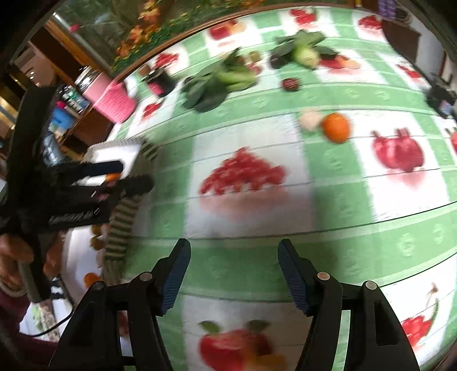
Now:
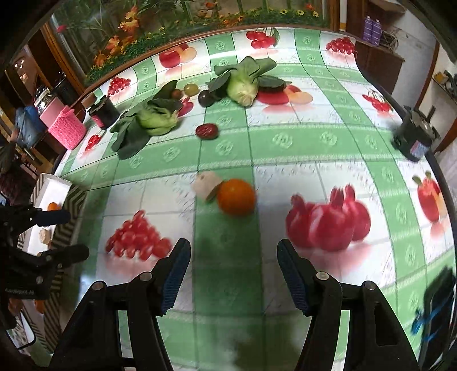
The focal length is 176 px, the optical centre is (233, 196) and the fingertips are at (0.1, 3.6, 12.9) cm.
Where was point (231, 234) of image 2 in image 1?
[337, 157]
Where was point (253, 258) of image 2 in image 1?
[357, 174]
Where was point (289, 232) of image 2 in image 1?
[375, 156]
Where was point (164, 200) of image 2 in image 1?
[266, 136]
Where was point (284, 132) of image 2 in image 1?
[351, 88]
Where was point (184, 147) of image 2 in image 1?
[272, 97]
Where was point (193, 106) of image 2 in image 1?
[264, 68]
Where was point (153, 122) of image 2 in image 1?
[234, 78]
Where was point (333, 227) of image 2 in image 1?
[403, 154]
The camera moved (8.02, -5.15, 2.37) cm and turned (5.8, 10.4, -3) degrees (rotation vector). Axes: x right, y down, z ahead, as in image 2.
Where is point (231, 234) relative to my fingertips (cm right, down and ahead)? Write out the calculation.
Same point in image 1: (337, 157)
Lens distortion: too large to triangulate
Estimated depth ~ 15.1 cm
Right of the camera = (x - centre x) * depth / focal length = (231 - 233) * 15.1 / 176 = -0.2 cm
Down from the camera = (y - centre y) * depth / focal length = (234 - 196) * 15.1 / 176 = 3.3 cm
From the fingertips = (right, down, depth) - fingertips = (-0.2, 3.3, 15.1) - (0.1, 3.6, 12.9) = (-0.3, -0.3, 2.2) cm
Between the fingers? no
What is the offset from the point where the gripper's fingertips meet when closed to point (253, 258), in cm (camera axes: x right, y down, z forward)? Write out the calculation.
Same point in image 1: (357, 174)
Lens distortion: too large to triangulate
Estimated depth ~ 14.0 cm
Right of the camera ~ 1.7 cm
Down from the camera ~ 5.1 cm
From the fingertips = (right, down, depth) - fingertips = (1.7, 5.1, 14.0) - (0.1, 3.6, 12.9) = (1.6, 1.5, 1.1) cm
Between the fingers? maybe
